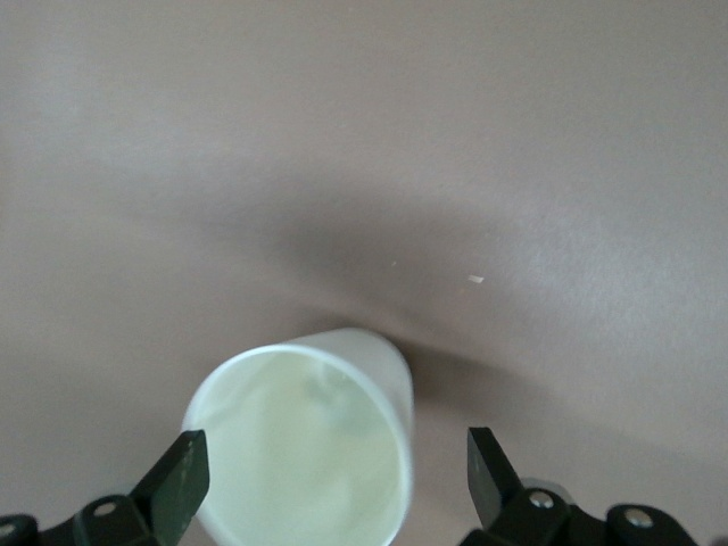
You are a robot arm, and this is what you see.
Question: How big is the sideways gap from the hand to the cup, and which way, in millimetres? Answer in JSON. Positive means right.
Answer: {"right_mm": -18}

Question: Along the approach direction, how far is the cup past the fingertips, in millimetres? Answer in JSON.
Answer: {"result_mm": 42}

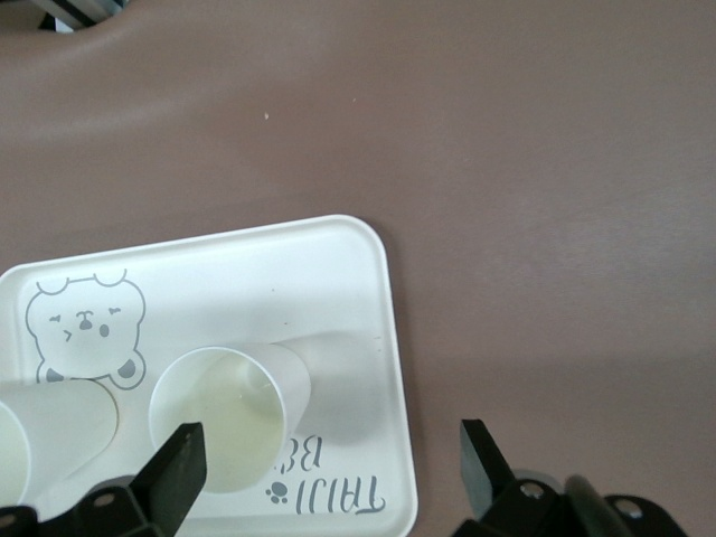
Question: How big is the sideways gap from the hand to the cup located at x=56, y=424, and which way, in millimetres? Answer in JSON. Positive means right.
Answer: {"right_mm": -175}

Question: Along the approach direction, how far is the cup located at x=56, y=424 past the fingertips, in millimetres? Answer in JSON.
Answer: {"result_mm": 96}

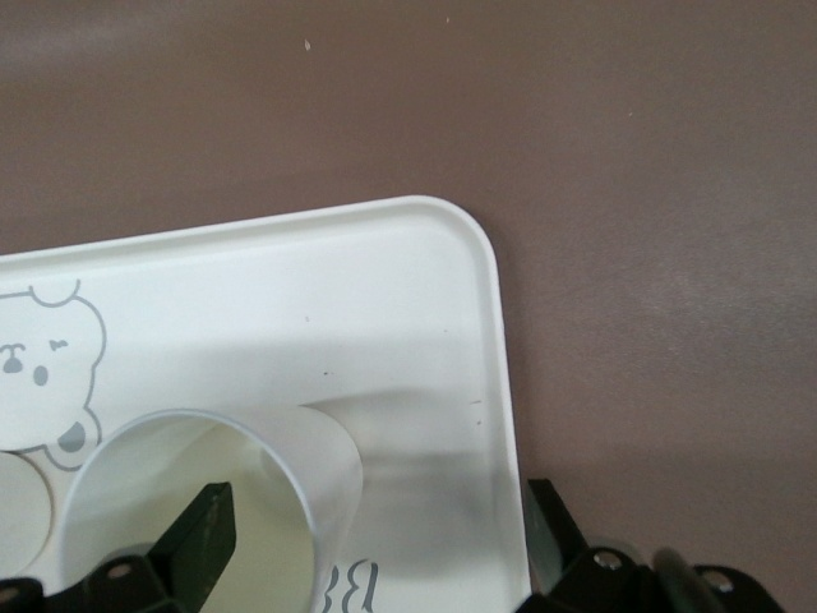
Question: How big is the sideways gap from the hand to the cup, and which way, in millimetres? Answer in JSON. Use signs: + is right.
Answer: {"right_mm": -24}

